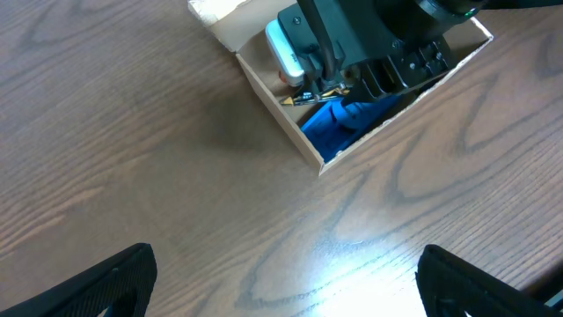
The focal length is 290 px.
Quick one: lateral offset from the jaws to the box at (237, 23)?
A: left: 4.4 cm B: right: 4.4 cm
A
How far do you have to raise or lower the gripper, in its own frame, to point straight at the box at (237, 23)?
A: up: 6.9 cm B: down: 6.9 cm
A
